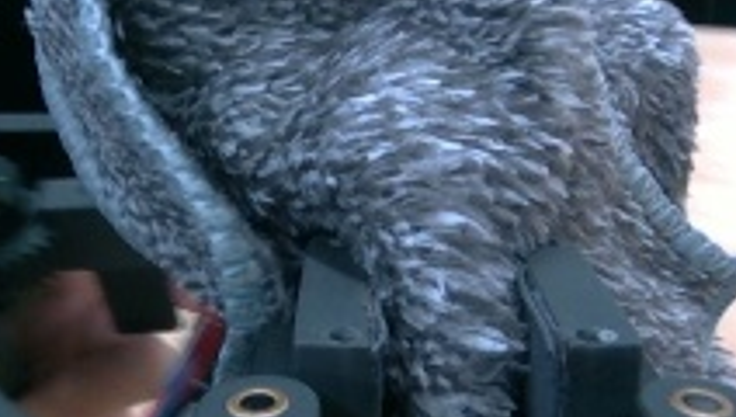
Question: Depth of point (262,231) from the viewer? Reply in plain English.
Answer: 93 millimeters.

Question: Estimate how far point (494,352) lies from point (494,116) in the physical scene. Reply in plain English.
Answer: Around 29 millimeters, point to point.

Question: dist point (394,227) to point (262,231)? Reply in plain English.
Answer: roughly 19 millimeters

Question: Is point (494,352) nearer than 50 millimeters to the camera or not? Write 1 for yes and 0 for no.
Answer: 0

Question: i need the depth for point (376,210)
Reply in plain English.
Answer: 85 millimeters.

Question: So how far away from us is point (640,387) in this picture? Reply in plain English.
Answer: 73 millimeters or so.

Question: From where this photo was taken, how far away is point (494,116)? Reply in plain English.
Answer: That's 92 millimeters.

